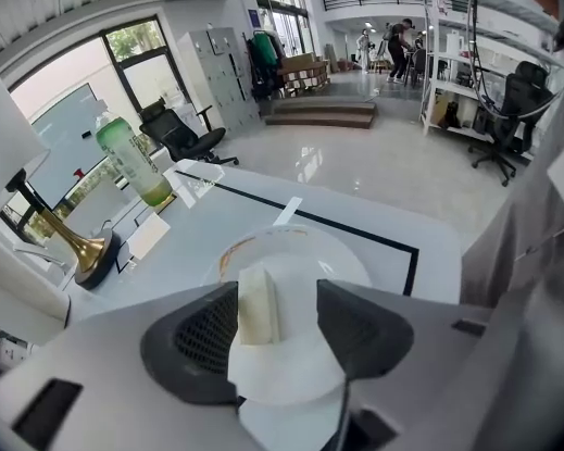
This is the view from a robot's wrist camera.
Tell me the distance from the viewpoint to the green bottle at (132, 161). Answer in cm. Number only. 20.3
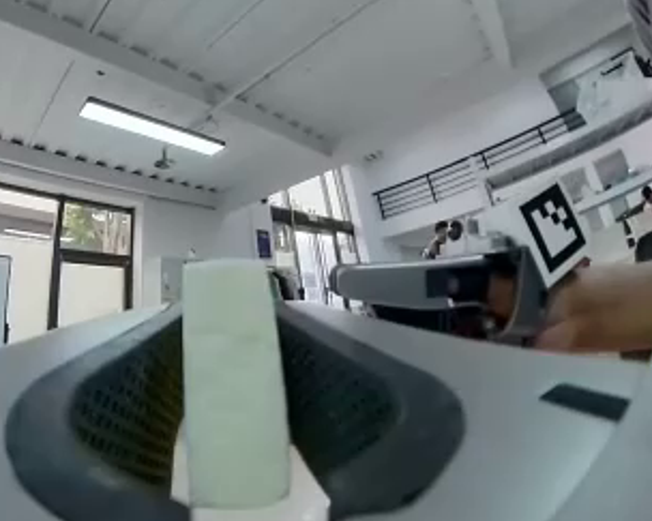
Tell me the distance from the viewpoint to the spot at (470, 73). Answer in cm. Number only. 273.0
